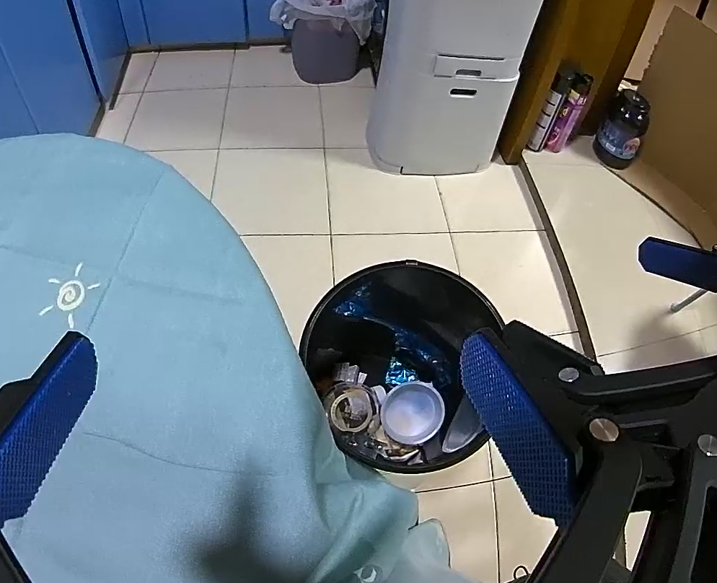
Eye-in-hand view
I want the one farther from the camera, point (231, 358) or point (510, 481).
Point (510, 481), I'd say.
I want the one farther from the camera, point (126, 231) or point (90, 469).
Point (126, 231), I'd say.
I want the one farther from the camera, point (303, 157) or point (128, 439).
Point (303, 157), I'd say.
